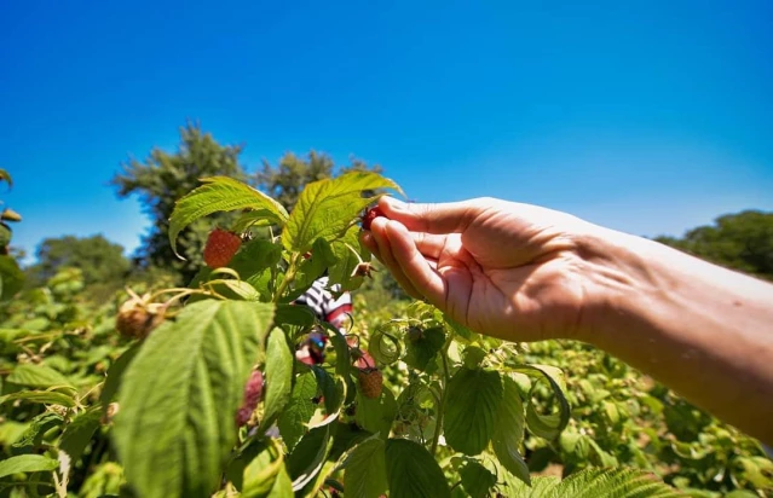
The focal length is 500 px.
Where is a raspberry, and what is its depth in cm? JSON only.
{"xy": [251, 398], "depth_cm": 20.9}
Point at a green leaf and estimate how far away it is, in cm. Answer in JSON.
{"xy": [329, 208], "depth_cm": 26.5}
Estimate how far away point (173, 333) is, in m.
0.190
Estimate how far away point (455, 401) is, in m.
0.325
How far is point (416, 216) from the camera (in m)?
0.365
